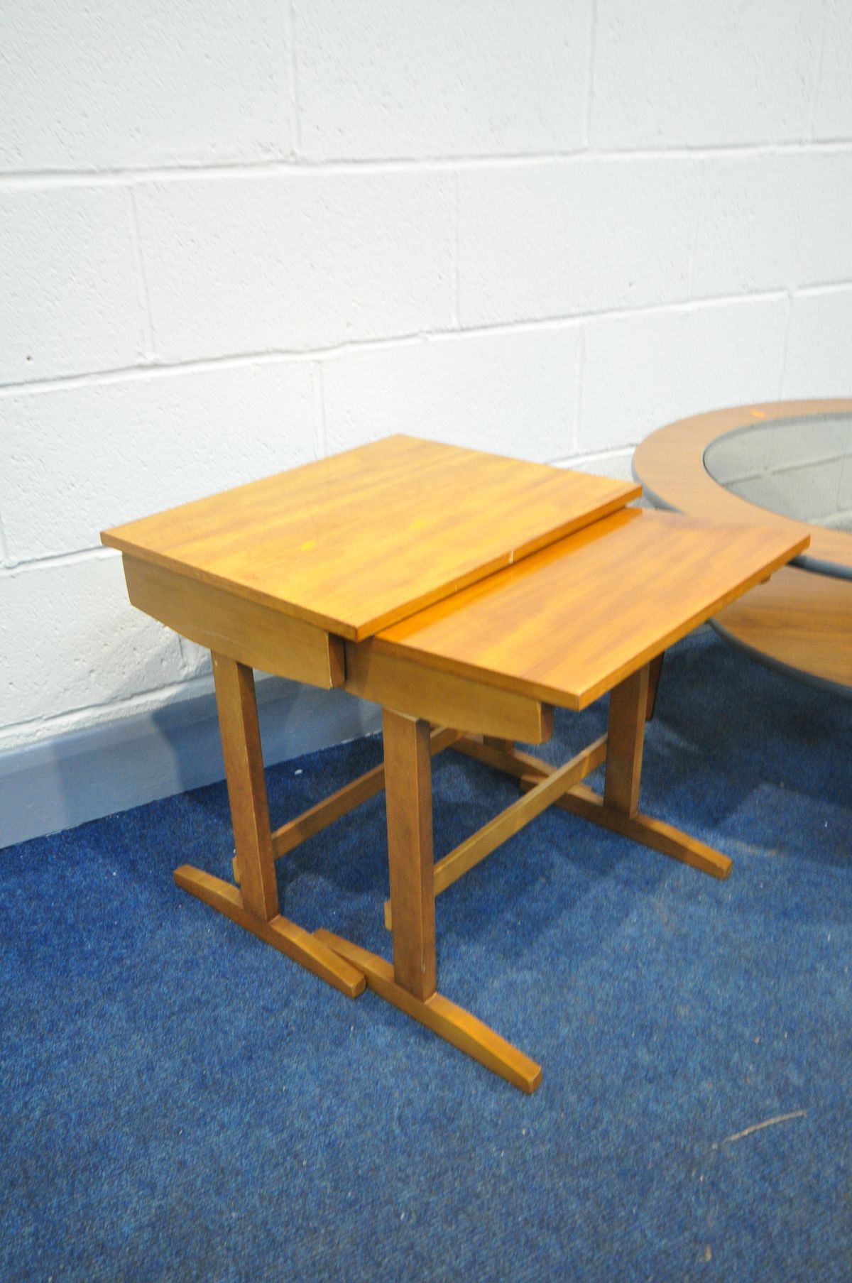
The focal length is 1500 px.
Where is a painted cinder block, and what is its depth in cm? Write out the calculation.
Location: (297, 260)
Endpoints: (148, 271), (453, 246)
Size in pixels = √((453 - 148)² + (271 - 246)²) = 306 px
Real size ≈ 40.0 cm
Depth = focal length × real size / size in pixels = 1500 × 40.0 / 306 = 196.1 cm
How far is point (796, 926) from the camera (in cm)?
184.7
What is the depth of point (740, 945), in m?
1.818
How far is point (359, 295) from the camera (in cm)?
203.1
